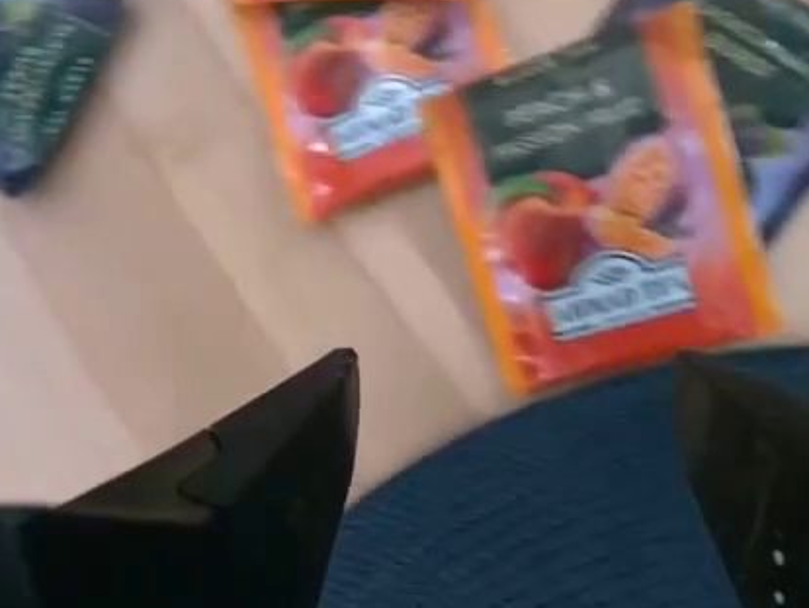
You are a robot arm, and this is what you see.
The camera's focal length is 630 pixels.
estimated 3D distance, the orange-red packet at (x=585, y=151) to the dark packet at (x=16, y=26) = 16.5 centimeters
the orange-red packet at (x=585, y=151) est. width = 6.4 centimeters
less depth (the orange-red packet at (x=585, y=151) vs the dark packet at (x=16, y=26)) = the orange-red packet
